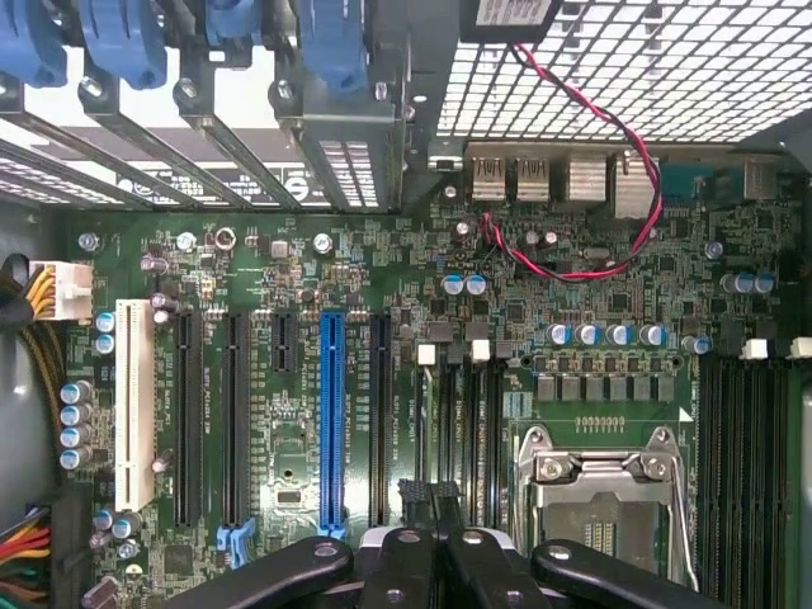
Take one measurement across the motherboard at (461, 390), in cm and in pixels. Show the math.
Physical size: about 26.4 cm
Opposite edges: (92, 404), (699, 381)
Apparent size = sqrt((699 - 92)^2 + (404 - 381)^2) = 607 px
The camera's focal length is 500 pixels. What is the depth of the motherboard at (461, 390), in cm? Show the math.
Distance = focal length * physical size / apparent size = 500 * 26.4 / 607 = 21.7 cm
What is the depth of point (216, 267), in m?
0.214
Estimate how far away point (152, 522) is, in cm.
21.4
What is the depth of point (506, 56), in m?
0.118
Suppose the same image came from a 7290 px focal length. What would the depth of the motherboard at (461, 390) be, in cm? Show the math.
Distance = focal length * physical size / apparent size = 7290 * 26.4 / 607 = 317.1 cm
